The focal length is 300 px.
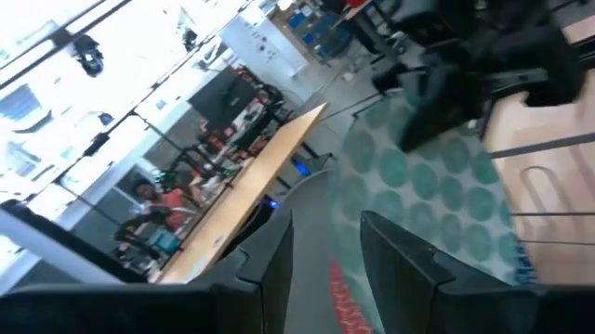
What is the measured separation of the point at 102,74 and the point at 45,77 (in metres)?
0.543

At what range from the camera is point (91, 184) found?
269.7cm

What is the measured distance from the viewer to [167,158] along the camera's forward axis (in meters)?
2.927

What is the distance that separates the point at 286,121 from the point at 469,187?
2.785 m

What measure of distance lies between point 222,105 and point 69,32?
1247mm

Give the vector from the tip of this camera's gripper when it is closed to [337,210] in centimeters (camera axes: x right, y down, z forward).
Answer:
(1.5, 0.9, 10.0)

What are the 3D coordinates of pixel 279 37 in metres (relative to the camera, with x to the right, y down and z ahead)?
(-0.303, -1.934, 4.379)

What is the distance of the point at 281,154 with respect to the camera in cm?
197.0

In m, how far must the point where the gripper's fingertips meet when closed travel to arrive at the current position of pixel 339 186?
0.110

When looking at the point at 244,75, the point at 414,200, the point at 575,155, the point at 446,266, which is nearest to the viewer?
the point at 446,266

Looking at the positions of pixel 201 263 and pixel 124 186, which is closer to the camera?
pixel 201 263

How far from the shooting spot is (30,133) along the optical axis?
3205 mm

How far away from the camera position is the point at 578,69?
0.208m

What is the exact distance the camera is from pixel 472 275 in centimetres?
6.1

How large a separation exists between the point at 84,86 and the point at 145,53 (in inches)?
29.94

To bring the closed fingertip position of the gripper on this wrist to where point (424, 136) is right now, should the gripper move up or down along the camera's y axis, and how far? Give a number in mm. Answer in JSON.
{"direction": "up", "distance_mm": 49}

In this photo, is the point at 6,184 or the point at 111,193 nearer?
the point at 111,193

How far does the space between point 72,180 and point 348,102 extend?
10.572ft

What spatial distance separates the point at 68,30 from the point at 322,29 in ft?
10.625

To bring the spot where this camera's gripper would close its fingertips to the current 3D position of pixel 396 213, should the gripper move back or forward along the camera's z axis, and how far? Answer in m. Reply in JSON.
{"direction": "forward", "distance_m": 0.137}

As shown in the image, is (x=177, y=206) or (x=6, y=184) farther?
(x=6, y=184)

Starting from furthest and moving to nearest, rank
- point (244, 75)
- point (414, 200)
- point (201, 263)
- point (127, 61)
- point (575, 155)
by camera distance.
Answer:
point (127, 61) > point (244, 75) > point (201, 263) > point (575, 155) > point (414, 200)

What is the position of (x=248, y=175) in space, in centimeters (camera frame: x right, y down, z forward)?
(-37.9, 4.4, 222.5)

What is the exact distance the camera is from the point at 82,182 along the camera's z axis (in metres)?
2.691

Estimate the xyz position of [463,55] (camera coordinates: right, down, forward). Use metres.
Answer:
(0.144, -0.101, 0.262)

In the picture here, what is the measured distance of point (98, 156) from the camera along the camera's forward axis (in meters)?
2.758

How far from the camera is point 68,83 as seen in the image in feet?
10.747
